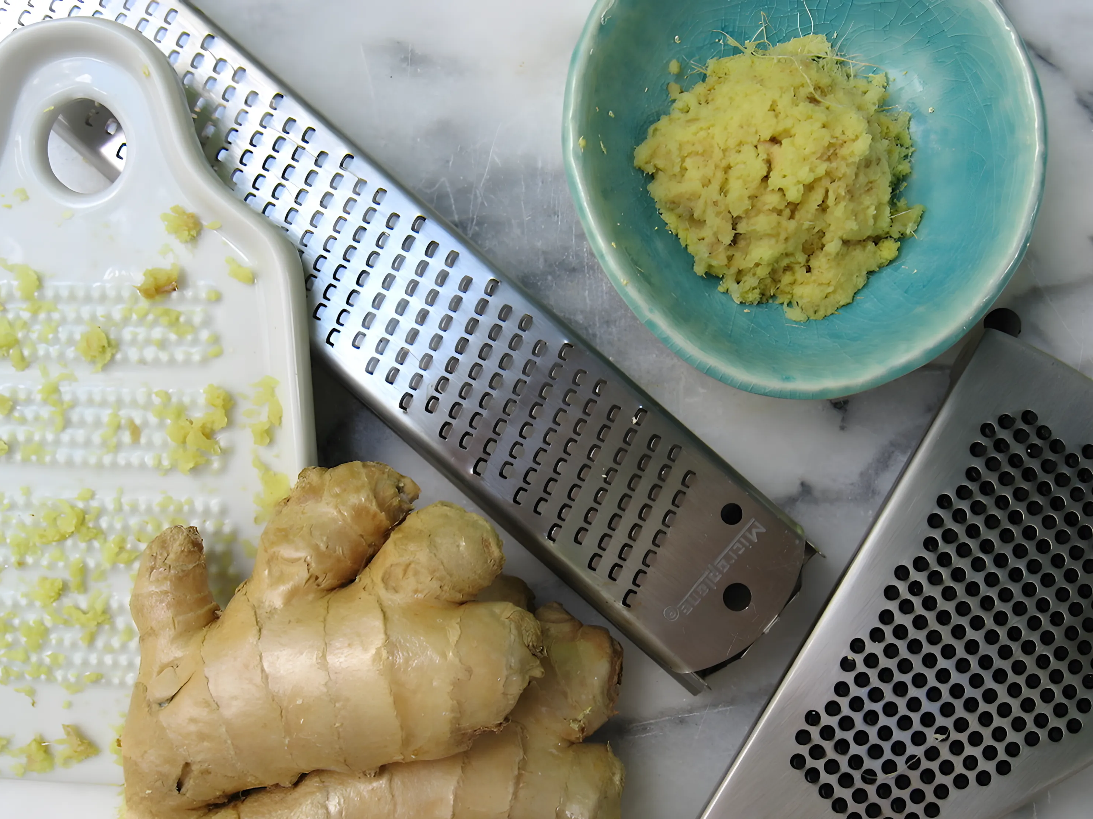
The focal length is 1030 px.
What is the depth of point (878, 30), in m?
0.23
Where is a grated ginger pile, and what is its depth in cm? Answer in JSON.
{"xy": [784, 175], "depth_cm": 21.0}
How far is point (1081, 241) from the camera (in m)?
0.25
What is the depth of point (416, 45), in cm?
25.5
